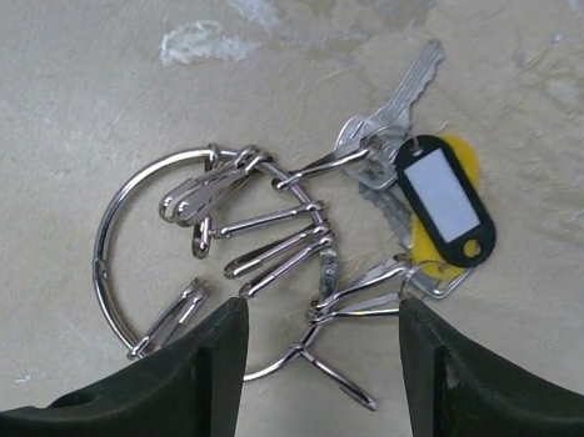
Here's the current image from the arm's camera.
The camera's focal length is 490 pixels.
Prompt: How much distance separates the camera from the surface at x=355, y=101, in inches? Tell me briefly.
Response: It's about 7 in away.

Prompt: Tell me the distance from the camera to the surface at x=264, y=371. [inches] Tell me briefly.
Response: I'd say 7 in.

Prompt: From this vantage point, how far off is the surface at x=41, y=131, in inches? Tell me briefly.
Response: It's roughly 7 in from the lens.

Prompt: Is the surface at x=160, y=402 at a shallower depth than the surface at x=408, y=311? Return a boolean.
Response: True

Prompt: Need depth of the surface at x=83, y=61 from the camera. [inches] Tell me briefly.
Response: It's 7 in away.

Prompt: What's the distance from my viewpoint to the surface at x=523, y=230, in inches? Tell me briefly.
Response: Its depth is about 7 in.

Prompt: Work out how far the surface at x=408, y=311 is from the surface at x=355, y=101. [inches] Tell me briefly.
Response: Just about 3 in.

